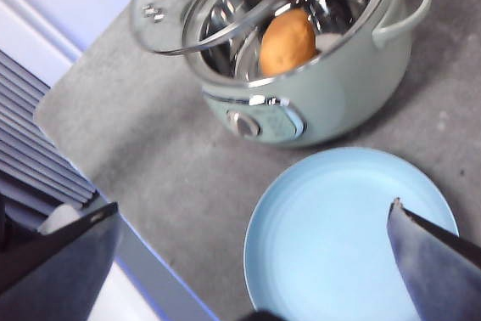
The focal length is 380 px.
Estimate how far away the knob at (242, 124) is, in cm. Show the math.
Actual span: about 3.7 cm
Edges: (227, 117), (258, 132)
Span in the image = sqrt((258 - 227)^2 + (132 - 117)^2) = 34 px
Distance from the camera = focal length * actual span / span in the image = 380 * 3.7 / 34 = 41.4 cm
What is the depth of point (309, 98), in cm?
36.5
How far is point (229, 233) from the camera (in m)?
0.444
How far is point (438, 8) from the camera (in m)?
0.479
